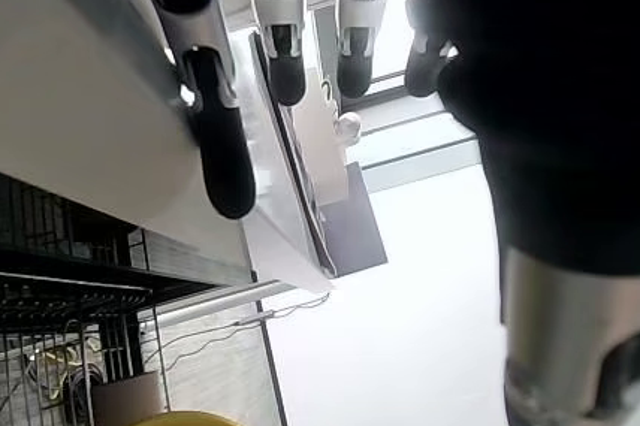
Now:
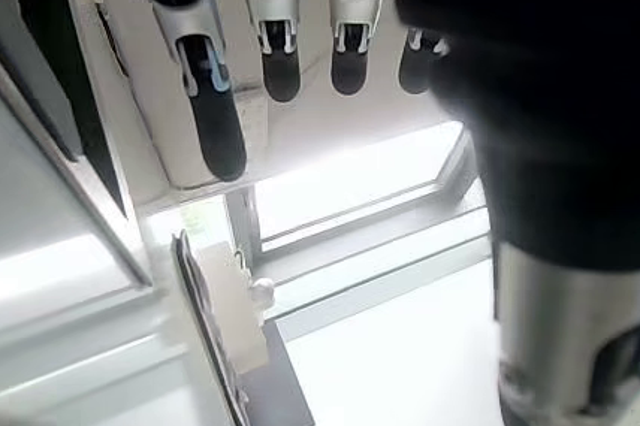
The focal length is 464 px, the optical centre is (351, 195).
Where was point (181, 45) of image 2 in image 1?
on the gripper
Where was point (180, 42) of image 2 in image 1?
on the gripper
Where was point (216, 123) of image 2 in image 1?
moved
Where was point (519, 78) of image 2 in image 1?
on the gripper
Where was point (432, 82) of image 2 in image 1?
on the gripper
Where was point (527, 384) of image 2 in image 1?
on the gripper
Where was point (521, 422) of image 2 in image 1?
on the gripper
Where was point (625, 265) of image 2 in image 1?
on the gripper
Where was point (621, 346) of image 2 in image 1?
on the gripper
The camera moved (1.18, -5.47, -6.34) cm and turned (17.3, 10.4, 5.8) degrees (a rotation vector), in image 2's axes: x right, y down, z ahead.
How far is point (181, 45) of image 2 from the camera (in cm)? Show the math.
In image 1: it moves with the camera, so can't triangulate
Depth ~ 12.8 cm
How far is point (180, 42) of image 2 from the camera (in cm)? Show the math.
In image 1: it moves with the camera, so can't triangulate
Depth ~ 12.7 cm
